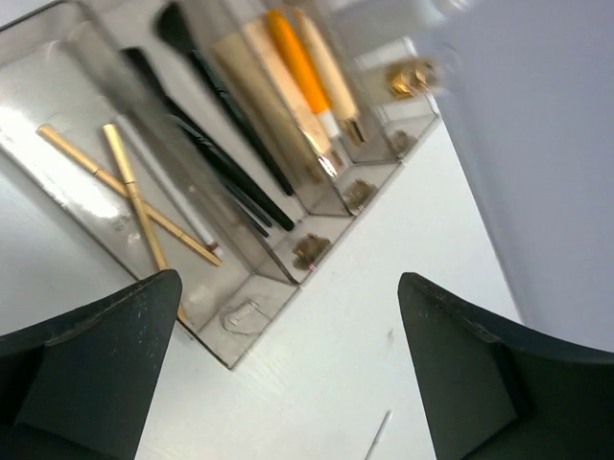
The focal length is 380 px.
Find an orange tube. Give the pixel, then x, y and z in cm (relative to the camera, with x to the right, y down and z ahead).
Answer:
[300, 60], at (-0.2, -14.5, 30.8)

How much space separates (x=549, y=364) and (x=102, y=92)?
0.286 m

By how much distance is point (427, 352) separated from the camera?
115 millimetres

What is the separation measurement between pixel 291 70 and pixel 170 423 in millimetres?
306

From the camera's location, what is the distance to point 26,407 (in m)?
0.067

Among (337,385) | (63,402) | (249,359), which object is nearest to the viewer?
(63,402)

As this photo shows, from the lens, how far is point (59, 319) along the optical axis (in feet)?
0.303

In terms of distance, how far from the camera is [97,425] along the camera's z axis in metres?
0.090

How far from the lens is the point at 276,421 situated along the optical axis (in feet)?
1.191

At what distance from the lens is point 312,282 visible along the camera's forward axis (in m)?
0.379

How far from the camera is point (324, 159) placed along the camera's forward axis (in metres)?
0.331

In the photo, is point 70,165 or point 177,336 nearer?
point 70,165

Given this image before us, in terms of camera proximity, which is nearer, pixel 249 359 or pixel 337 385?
pixel 249 359

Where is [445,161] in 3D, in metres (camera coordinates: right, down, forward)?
(0.195, -0.102, 0.511)

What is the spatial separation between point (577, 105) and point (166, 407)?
522 mm

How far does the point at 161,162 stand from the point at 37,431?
232mm

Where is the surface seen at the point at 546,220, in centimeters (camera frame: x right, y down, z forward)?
(36.6, -2.3, 55.8)

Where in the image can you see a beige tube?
(260, 100)

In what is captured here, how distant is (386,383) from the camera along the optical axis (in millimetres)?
463
